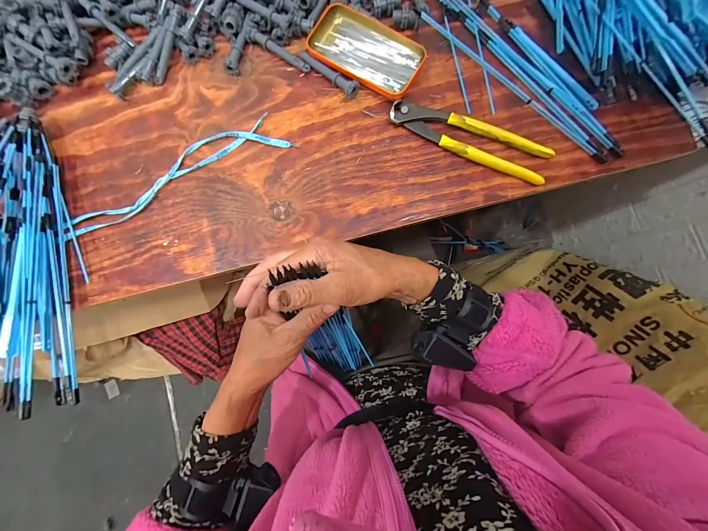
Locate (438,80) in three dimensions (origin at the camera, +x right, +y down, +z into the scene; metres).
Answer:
(0.112, -0.245, 0.403)

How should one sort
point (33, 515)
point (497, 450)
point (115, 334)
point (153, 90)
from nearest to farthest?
point (497, 450) → point (153, 90) → point (115, 334) → point (33, 515)

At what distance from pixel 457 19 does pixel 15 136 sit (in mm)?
588

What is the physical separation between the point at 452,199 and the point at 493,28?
24.4 cm

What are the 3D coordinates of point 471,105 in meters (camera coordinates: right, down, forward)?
(0.155, -0.211, 0.401)

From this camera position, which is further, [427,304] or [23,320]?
[23,320]

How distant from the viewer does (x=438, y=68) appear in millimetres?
406

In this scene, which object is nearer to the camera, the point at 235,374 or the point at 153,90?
the point at 235,374

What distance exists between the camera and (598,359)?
0.952ft

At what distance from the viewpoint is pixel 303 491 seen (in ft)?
0.820

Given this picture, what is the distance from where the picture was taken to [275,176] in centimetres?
39.3

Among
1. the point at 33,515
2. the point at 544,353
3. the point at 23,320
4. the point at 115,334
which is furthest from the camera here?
the point at 33,515

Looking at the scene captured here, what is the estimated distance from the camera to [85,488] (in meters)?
1.180

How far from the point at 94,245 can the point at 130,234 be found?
0.048 meters

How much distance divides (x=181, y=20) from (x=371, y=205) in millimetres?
351

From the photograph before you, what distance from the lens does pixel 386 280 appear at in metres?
0.271

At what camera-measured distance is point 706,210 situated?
611 millimetres

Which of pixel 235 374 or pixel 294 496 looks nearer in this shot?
pixel 294 496

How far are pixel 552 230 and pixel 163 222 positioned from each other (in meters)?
1.156

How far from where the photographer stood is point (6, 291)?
0.351 m

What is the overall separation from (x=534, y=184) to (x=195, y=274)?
43.8 cm

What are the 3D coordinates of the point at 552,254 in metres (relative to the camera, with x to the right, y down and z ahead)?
(0.551, -0.031, 0.844)

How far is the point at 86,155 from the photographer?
1.349 feet
